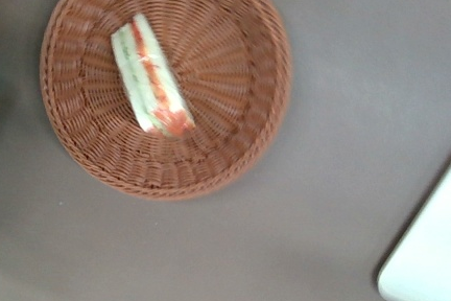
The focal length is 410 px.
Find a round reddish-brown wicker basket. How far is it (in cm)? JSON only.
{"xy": [241, 49], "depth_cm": 50.0}
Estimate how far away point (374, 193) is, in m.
0.561
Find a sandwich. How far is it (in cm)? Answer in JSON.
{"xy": [149, 77], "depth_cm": 43.1}
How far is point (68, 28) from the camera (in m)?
0.475
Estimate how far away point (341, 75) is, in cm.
51.6
